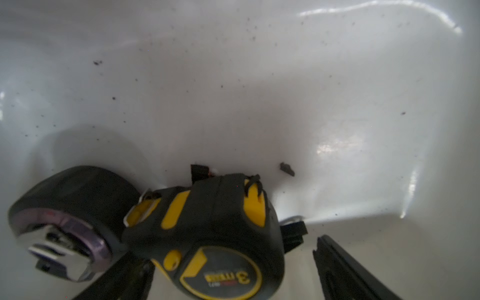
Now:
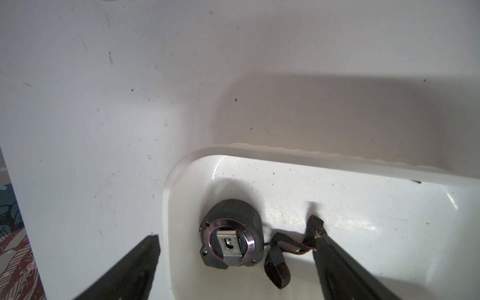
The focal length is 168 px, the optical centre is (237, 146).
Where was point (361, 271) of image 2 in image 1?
on the gripper
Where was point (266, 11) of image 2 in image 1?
out of view
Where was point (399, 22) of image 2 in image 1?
out of view
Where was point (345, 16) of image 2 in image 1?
out of view
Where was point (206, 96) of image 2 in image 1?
out of view
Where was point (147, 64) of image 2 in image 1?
out of view
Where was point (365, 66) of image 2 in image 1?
out of view
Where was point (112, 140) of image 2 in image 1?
out of view
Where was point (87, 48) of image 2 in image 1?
out of view
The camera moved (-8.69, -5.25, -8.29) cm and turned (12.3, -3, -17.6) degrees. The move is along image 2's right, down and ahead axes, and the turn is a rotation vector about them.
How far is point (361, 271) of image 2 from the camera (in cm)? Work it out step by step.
Match in image 1: it moves with the camera, so can't triangulate
Depth by eye ≈ 6.8 cm
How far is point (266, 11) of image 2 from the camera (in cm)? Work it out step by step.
Match in image 1: out of view, so can't triangulate
Depth by eye ≈ 14.6 cm
